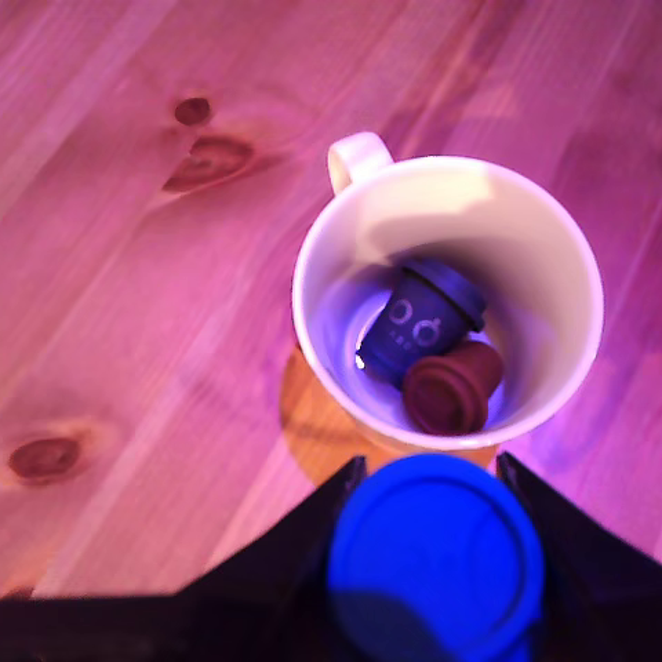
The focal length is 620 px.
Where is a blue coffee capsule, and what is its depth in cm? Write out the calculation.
Pixel: (435, 306)
Endpoints: (395, 385), (456, 272)
Span in pixels = sqrt((456 - 395)**2 + (385 - 272)**2) = 128 px
Physical span ~ 4.4 cm
Distance = focal length * physical span / span in pixels = 620 * 4.4 / 128 = 21.3 cm
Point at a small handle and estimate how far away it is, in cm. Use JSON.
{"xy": [359, 155], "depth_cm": 18.7}
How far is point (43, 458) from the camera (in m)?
0.22
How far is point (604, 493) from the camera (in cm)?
23.0
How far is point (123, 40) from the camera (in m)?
0.27
